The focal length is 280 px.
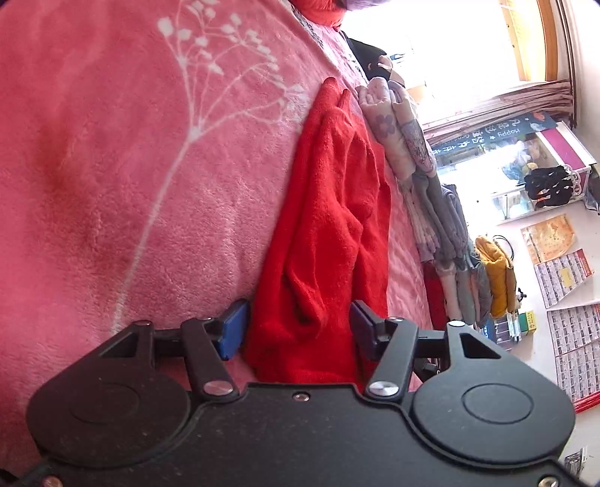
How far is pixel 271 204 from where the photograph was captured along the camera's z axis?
7.16 inches

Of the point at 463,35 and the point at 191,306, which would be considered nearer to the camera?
the point at 191,306

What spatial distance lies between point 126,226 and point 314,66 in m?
0.36

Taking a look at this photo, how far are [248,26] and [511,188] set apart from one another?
2.06 m

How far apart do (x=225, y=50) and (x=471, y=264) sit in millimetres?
683

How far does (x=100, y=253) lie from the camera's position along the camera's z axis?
0.08 meters

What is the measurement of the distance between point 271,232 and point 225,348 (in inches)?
3.53

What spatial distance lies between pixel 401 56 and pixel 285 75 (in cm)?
344.8

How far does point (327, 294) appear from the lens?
0.604ft

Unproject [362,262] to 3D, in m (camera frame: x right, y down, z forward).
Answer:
(0.057, 0.019, 0.254)

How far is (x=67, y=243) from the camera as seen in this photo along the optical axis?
0.07m

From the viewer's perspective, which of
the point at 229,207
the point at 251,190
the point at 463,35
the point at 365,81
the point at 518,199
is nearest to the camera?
the point at 229,207

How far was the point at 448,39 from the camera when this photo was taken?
2.33 meters

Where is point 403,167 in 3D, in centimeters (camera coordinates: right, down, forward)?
(23.4, -16.9, 59.7)

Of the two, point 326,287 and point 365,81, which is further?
point 365,81

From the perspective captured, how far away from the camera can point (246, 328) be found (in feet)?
0.44

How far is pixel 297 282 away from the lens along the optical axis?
0.524ft

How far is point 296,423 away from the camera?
4.5 centimetres

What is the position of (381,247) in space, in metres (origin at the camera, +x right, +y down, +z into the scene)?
(0.091, 0.007, 0.306)

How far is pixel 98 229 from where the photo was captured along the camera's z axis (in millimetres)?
82

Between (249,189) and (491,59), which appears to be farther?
(491,59)

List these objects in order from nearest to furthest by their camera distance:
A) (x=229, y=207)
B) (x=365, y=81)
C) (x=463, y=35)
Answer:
(x=229, y=207) < (x=365, y=81) < (x=463, y=35)

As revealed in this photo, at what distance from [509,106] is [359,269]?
8.546 ft
